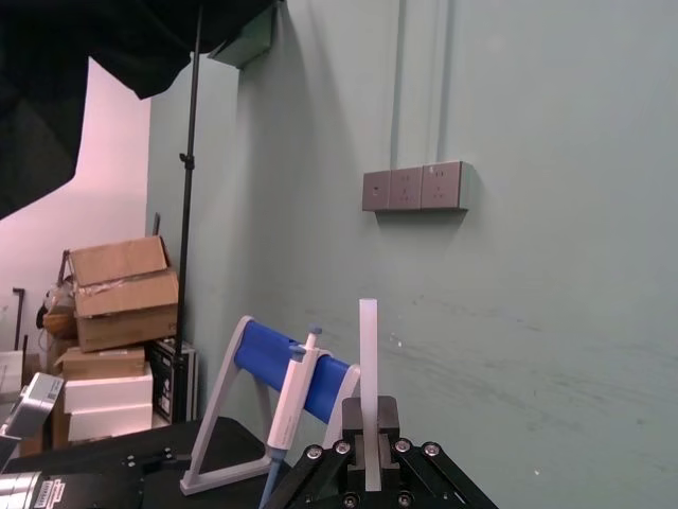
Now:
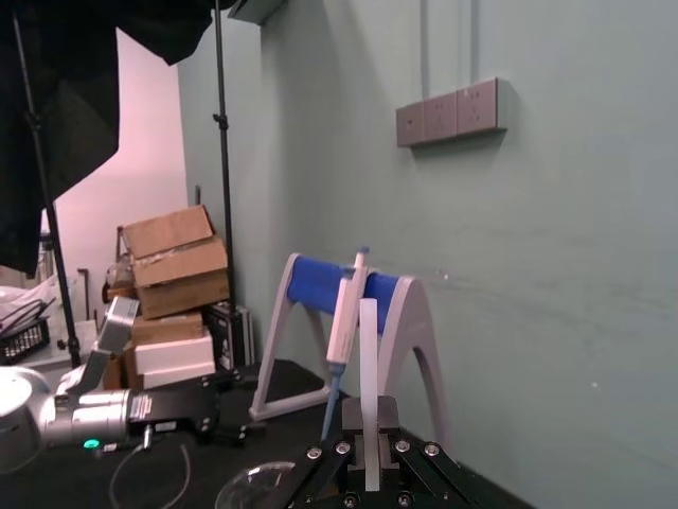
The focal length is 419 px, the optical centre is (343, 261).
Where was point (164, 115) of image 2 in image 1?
[131, 138]
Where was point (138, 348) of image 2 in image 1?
[69, 383]
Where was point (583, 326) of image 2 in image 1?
[528, 411]
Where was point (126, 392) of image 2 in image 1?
[35, 476]
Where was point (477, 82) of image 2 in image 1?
[442, 161]
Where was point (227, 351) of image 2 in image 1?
[168, 392]
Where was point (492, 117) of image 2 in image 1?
[454, 197]
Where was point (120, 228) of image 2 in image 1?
[66, 252]
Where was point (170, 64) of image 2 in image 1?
[141, 98]
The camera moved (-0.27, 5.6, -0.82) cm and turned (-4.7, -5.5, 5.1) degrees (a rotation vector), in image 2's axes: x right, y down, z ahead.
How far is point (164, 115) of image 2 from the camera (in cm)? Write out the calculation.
In image 1: (131, 138)
Lens distortion: small
With the camera's turn undone = (131, 138) rotated by (4.7, 5.5, -5.1) degrees = (163, 124)
Shift in y = 124 - 115 = 9 px, too small to triangulate
Depth by eye ≈ 244.6 cm
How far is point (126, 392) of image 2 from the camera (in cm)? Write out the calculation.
In image 1: (35, 476)
Lens distortion: small
With the camera's turn undone = (35, 476) rotated by (4.7, 5.5, -5.1) degrees = (119, 445)
Shift in y = 445 - 392 = 53 px
Pixels from centre = 445 - 261 = 184 px
Depth = (focal length · move down - pixels from centre · move ahead) / shift = (419 · 5.6 - 184 · (-0.82)) / 53 = (2346.4 - (-150.88)) / 53 = 2497.28 / 53 = 47.1 cm
